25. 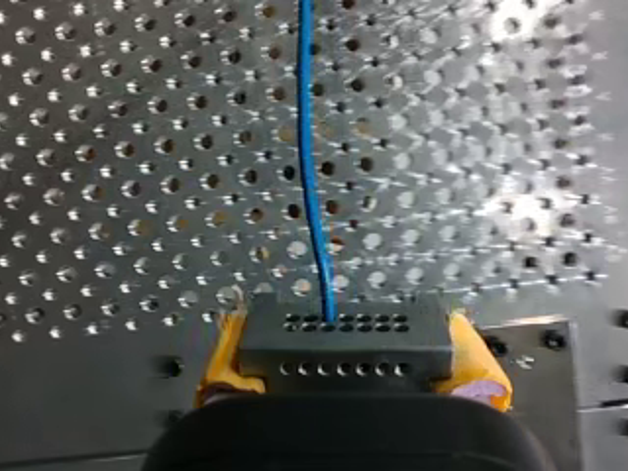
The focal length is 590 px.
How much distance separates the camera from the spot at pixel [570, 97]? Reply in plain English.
Its depth is about 0.298 m.
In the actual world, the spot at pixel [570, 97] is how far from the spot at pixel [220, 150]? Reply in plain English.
About 0.179 m.
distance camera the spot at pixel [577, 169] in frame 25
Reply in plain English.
The spot at pixel [577, 169] in frame 25 sits about 0.300 m away.
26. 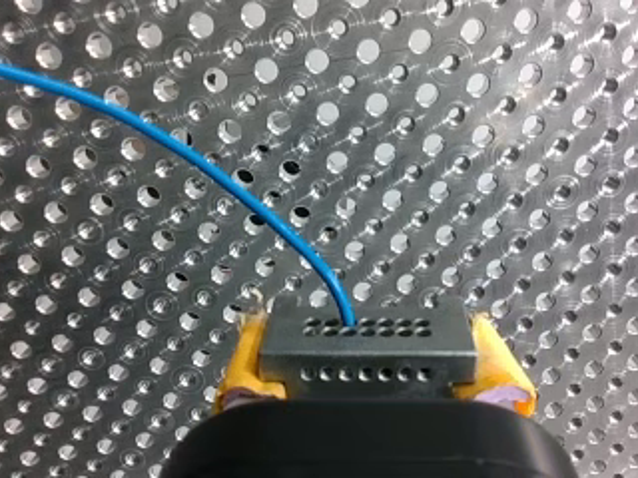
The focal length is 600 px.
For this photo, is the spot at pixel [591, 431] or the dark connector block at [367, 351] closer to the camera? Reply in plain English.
The dark connector block at [367, 351] is in front.
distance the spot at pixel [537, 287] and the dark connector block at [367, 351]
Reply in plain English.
Approximately 0.178 m.
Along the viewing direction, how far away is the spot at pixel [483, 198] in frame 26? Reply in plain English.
About 0.251 m.
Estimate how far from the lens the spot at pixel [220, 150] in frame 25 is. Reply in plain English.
Somewhere near 0.304 m.
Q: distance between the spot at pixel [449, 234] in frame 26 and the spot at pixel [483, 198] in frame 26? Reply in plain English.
About 0.021 m, straight-line.
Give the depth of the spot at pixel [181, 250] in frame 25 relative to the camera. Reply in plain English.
Somewhere near 0.309 m.
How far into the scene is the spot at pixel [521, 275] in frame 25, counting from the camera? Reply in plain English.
I'd say 0.305 m.
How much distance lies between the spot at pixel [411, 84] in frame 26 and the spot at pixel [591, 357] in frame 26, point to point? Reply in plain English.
Best guess: 0.154 m.
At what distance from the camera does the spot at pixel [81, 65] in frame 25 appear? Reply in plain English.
0.303 m.
